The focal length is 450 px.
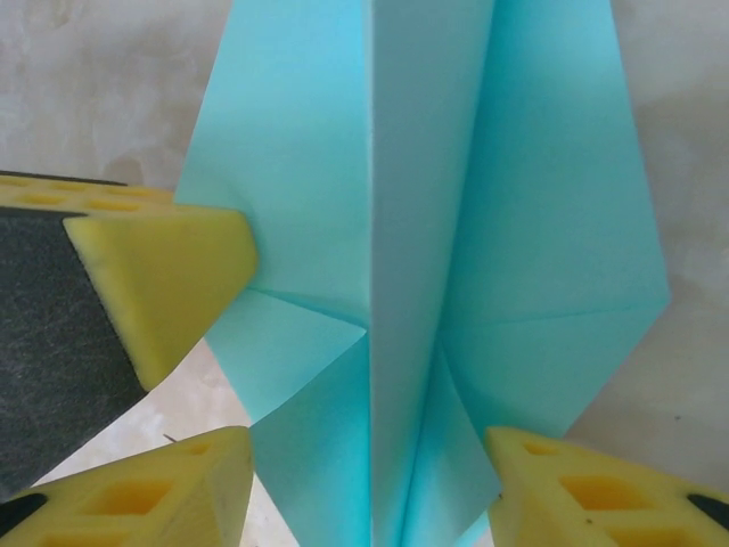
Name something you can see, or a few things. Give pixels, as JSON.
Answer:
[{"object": "plane", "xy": [433, 228]}]

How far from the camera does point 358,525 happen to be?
0.337ft

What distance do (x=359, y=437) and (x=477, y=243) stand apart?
0.048m

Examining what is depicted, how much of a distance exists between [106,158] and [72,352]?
0.416 ft

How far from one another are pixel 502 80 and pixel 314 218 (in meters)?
0.048

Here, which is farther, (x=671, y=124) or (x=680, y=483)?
(x=671, y=124)

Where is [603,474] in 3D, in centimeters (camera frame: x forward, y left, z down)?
(7.0, -3.8, 3.1)

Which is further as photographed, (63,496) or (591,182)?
(591,182)

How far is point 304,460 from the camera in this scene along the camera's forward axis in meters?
0.094

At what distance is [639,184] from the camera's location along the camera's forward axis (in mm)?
87

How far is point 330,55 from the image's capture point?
9.3cm

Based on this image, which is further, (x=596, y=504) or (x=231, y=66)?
(x=231, y=66)

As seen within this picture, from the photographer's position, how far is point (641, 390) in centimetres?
9.4

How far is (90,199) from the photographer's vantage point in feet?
0.297

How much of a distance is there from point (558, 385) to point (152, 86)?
6.32 inches

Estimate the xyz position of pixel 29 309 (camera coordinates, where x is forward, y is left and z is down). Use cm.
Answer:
(7.0, 5.3, 0.5)

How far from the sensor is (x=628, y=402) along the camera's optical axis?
0.095m

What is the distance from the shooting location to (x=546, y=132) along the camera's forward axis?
0.292ft
